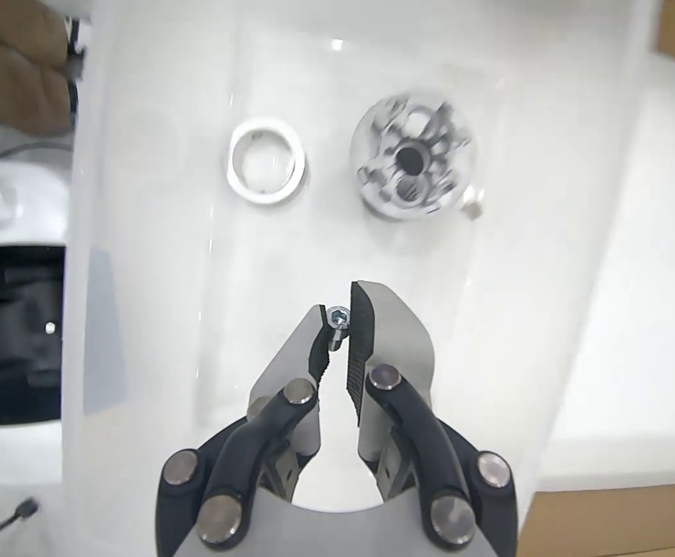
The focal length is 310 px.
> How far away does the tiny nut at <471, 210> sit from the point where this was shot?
20.0 cm.
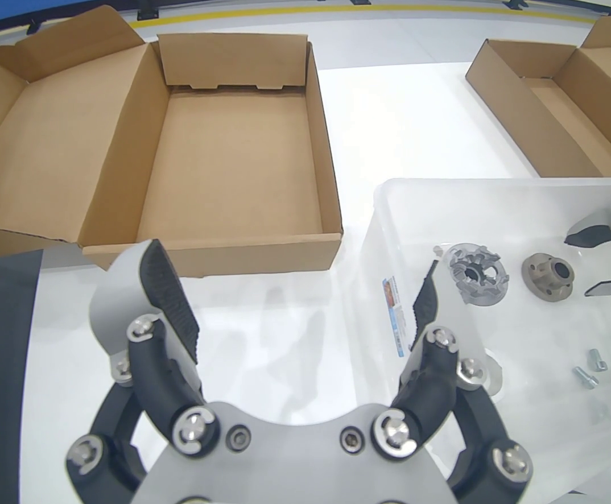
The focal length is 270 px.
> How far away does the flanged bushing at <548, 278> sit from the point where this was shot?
29.1 cm.
